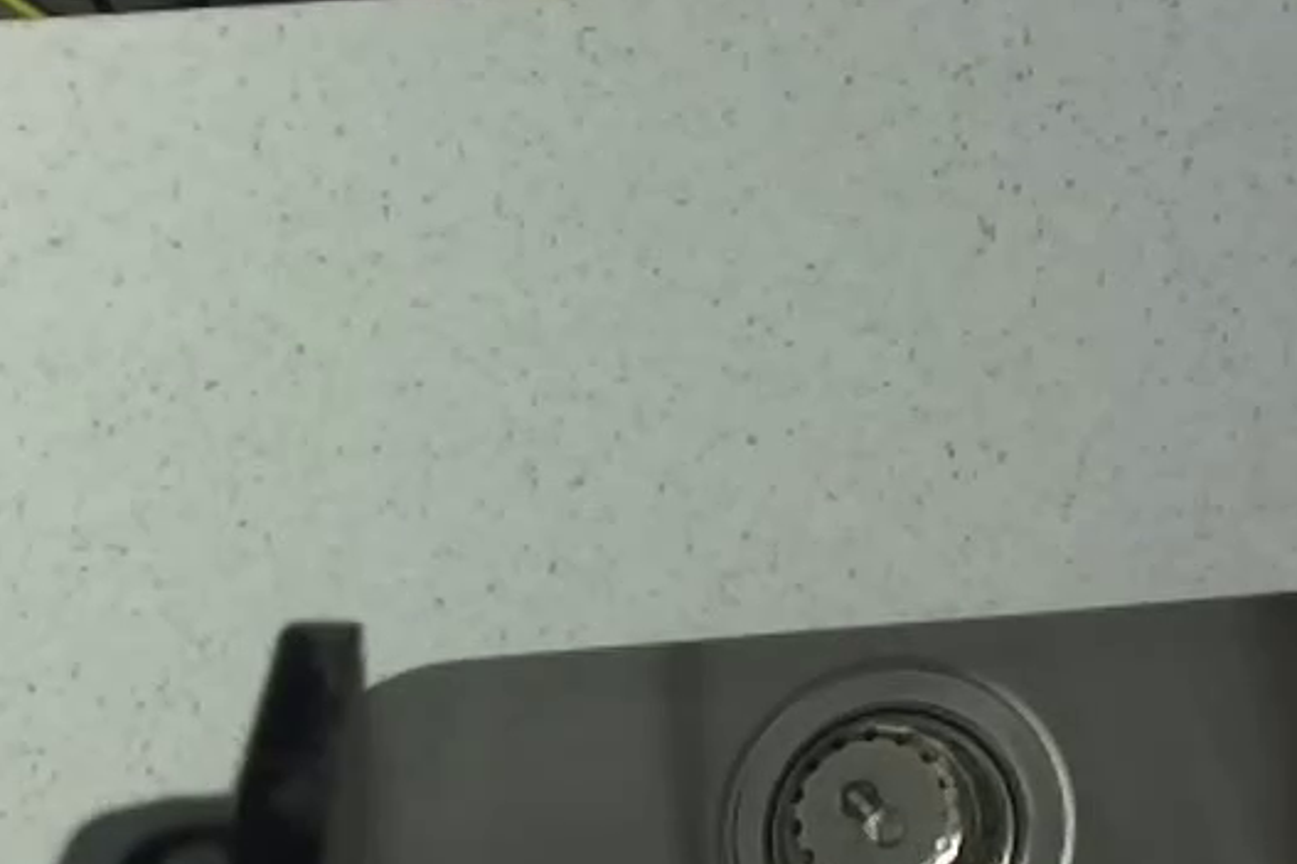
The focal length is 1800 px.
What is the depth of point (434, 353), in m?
0.425
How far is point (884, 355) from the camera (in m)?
0.432
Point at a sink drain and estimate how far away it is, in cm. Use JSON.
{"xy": [906, 806], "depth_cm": 60.8}
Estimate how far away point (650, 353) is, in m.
0.428
